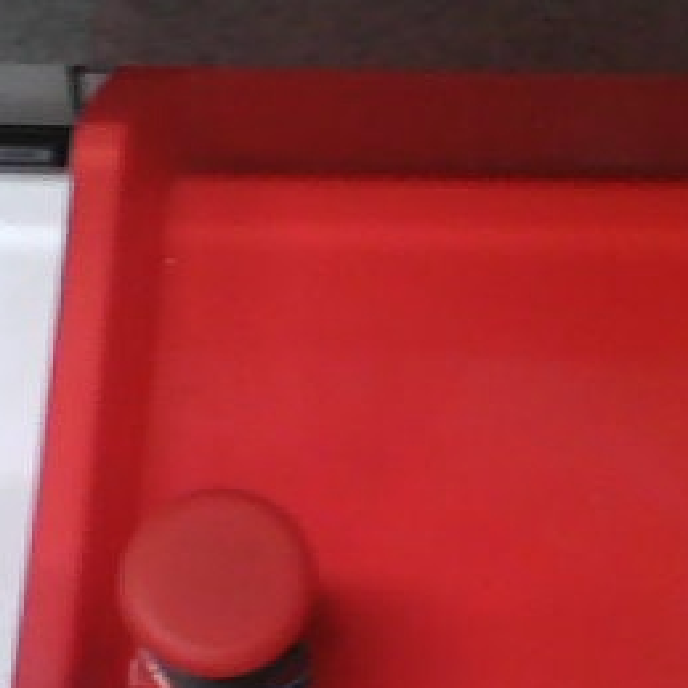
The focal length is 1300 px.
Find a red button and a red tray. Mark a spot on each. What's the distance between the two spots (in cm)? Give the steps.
Red button: at (219, 572), depth ≈ 25.1 cm
Red tray: at (649, 436), depth ≈ 34.2 cm
Offset in the image plane ≈ 11.8 cm
Depth offset = 34.2 − 25.1 = 9.1 cm
Distance = √(offset in the image plane² + depth offset²) = √(11.8² + 9.1²) = 14.9 cm
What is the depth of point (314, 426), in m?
0.34
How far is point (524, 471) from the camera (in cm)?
33.9
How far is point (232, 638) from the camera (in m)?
0.25
